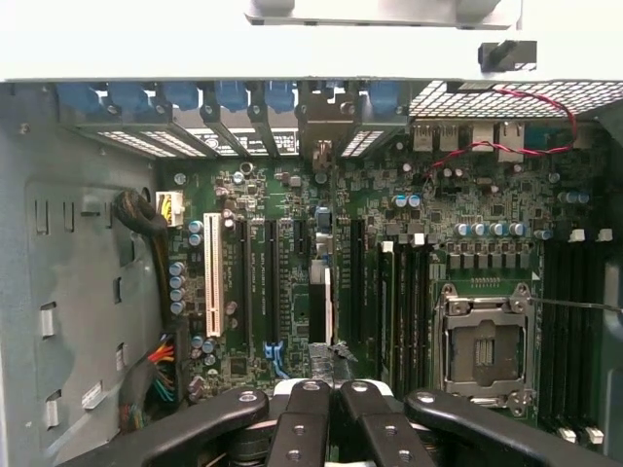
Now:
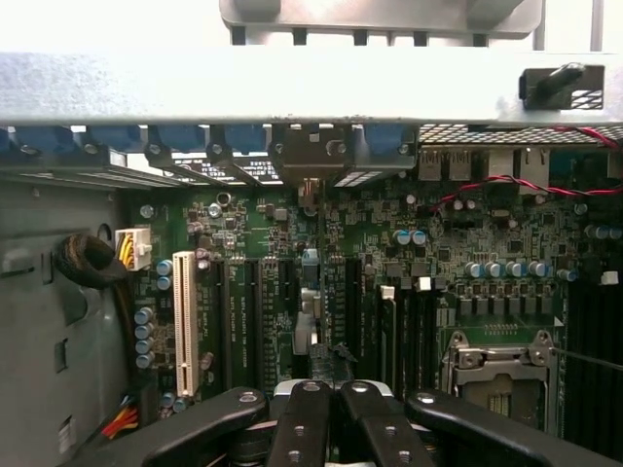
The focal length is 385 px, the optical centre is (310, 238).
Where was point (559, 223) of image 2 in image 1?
[535, 190]
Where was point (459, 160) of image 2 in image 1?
[448, 133]
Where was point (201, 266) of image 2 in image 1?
[227, 224]
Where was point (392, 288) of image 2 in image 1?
[391, 243]
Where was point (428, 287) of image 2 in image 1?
[422, 242]
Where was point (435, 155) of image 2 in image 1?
[428, 129]
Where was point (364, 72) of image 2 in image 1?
[370, 44]
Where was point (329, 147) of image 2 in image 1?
[342, 107]
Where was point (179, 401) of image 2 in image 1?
[207, 342]
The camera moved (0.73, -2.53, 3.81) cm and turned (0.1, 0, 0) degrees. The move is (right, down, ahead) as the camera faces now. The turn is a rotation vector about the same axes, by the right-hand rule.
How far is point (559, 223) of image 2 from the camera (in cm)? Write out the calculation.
Match in image 1: (535, 190)
Lens distortion: small
With the camera's turn undone = (535, 190) rotated by (-0.1, 0, 0) degrees = (535, 191)
Parallax in y = 191 - 223 = -32 px
Pixels from centre = 191 - 238 = -47 px
Depth = (focal length × move down - pixels from centre × move ahead) / parallax = (385 × (-2.53) - (-47) × 3.81) / (-32) = (-974.05 - (-179.07)) / (-32) = -794.98 / (-32) = 24.8 cm
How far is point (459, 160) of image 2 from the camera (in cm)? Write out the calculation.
Match in image 1: (448, 133)
Lens distortion: small
With the camera's turn undone = (448, 133) rotated by (-0.1, 0, 0) degrees = (448, 134)
Parallax in y = 134 - 160 = -26 px
Pixels from centre = 134 - 238 = -104 px
Depth = (focal length × move down - pixels from centre × move ahead) / parallax = (385 × (-2.53) - (-104) × 3.81) / (-26) = (-974.05 - (-396.24)) / (-26) = -577.81 / (-26) = 22.2 cm
